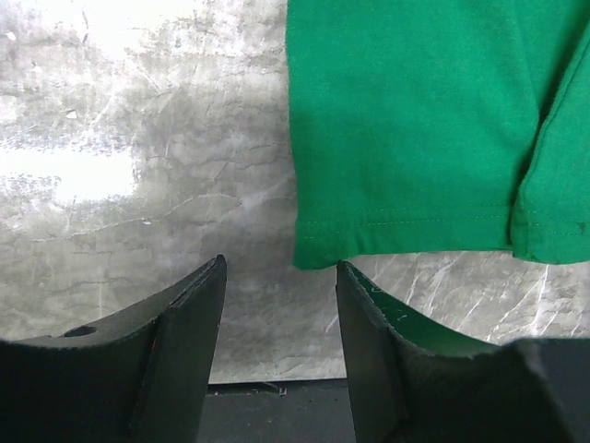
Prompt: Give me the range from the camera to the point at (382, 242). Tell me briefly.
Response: The range from the camera to the point at (382, 242) is 0.160 metres.

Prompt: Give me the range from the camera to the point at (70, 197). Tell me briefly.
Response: The range from the camera to the point at (70, 197) is 0.130 metres.

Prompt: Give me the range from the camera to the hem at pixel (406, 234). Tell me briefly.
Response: The range from the camera to the hem at pixel (406, 234) is 0.162 metres.

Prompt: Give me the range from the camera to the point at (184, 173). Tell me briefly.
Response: The range from the camera to the point at (184, 173) is 0.136 metres.

